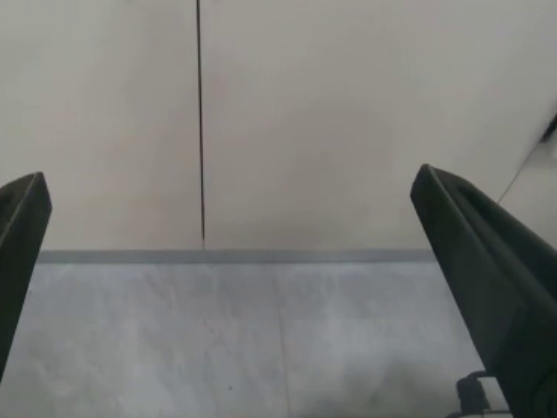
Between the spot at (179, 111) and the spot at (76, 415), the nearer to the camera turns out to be the spot at (179, 111).
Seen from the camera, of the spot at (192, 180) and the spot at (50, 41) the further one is the spot at (192, 180).
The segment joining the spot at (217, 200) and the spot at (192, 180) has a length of 5.0 cm.
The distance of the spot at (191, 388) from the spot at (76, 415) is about 16.4 cm.
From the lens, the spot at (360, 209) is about 70.8 cm away.
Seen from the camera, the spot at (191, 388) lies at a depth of 69.2 cm.
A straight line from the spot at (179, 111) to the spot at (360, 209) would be 30.1 cm long.
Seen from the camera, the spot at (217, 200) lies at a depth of 65.6 cm.
